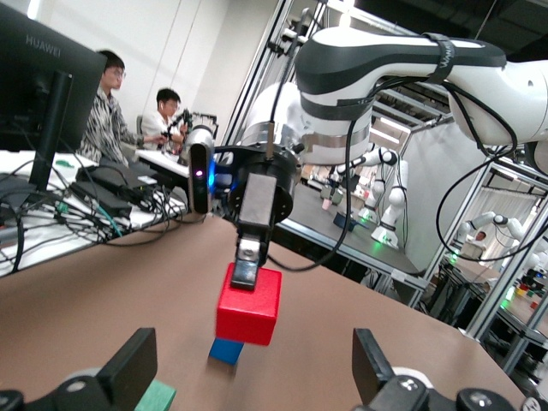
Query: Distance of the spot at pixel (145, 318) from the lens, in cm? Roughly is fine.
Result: It's roughly 60 centimeters from the lens.
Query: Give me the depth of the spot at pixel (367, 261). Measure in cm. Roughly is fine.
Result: Approximately 196 centimeters.
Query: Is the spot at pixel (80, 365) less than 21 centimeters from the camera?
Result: Nope
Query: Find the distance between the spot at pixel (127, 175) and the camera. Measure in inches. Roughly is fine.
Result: The spot at pixel (127, 175) sits about 48 inches away.
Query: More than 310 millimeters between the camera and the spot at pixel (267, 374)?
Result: Yep
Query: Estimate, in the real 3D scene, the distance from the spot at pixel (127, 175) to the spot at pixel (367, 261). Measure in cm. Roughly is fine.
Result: Just about 139 centimeters.
